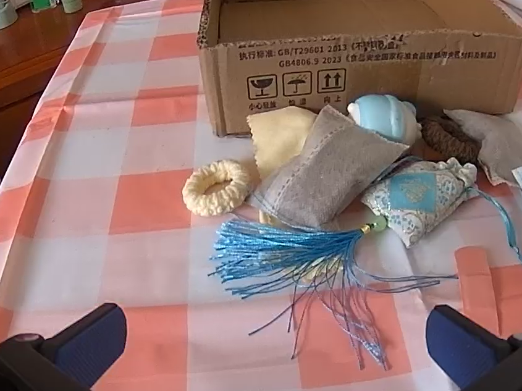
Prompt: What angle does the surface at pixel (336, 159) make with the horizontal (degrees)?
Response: 16

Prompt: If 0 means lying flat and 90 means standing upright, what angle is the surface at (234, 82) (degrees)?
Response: 89

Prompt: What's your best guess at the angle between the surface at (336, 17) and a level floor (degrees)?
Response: 2

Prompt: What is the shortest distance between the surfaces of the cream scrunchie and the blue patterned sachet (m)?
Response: 0.072

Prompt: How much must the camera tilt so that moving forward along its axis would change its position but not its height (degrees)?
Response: 46

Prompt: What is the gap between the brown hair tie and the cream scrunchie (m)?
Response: 0.124

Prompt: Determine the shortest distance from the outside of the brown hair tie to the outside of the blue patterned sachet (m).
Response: 0.013

